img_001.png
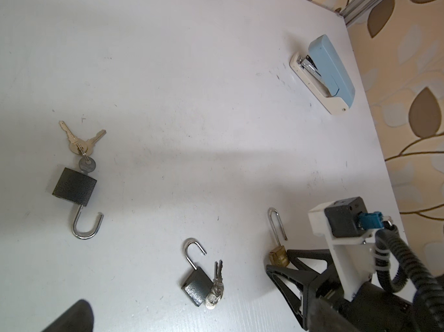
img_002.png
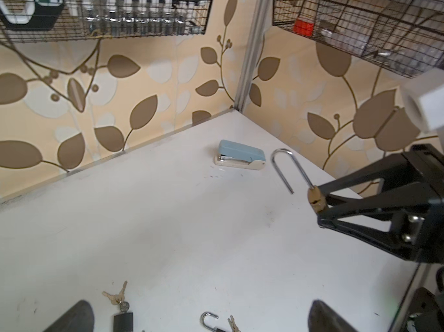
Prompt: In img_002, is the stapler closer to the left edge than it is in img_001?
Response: yes

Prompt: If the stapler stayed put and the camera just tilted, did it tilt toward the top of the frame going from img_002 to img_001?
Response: no

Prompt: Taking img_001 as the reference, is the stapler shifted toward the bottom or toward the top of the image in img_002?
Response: toward the bottom

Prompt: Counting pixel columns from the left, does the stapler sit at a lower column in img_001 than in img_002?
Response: no

